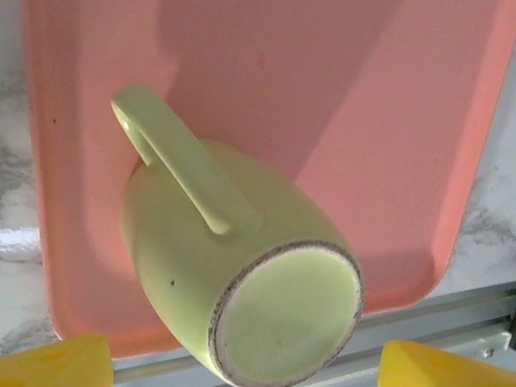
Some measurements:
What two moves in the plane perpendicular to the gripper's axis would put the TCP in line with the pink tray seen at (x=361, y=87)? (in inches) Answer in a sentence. Aligning the claw with the pink tray seen at (x=361, y=87) in the gripper's frame takes 2.5in right and 1.2in up.
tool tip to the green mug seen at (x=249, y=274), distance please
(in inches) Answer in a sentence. The Euclidean distance from the gripper fingertips to the green mug seen at (x=249, y=274) is 1.2in.
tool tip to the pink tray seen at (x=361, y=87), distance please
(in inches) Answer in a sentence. The Euclidean distance from the gripper fingertips to the pink tray seen at (x=361, y=87) is 7.4in.
